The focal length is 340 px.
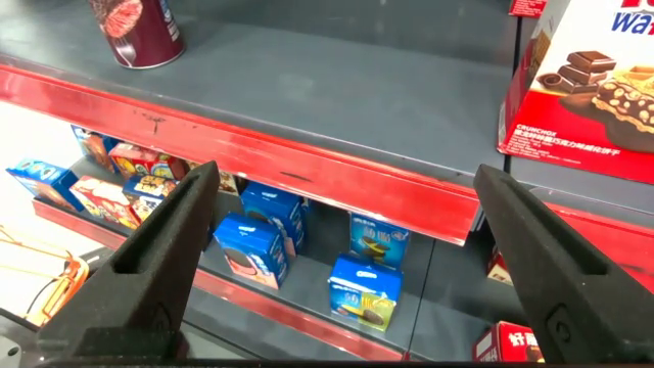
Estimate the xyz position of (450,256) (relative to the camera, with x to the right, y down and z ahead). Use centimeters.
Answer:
(22.7, 13.3, 61.0)

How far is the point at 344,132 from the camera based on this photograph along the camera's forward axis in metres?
0.25

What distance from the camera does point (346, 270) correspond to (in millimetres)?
476

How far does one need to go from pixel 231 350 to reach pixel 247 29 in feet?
1.77

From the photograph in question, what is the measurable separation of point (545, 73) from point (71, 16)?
501mm

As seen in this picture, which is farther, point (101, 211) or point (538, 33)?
point (101, 211)

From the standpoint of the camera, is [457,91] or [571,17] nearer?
[571,17]

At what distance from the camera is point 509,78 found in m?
0.28

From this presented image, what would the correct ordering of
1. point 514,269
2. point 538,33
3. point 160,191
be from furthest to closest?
1. point 160,191
2. point 538,33
3. point 514,269

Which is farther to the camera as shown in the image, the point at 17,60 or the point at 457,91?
the point at 17,60

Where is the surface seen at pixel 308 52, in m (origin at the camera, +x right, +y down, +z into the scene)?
(-0.018, -0.128, 0.326)

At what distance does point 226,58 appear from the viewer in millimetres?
326

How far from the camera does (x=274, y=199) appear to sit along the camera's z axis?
1.810 feet

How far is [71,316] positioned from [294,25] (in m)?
0.37

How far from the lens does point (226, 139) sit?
26.6 cm

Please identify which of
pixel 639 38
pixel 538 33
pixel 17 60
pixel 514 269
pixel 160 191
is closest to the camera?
pixel 514 269

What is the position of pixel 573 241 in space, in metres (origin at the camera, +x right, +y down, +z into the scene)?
(0.062, 0.015, 0.084)

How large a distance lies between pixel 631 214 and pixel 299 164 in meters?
0.20

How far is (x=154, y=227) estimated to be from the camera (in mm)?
87

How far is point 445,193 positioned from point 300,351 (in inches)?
19.37

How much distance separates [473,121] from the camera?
0.25m

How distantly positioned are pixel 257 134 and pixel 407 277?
439mm

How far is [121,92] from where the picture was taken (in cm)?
30.0
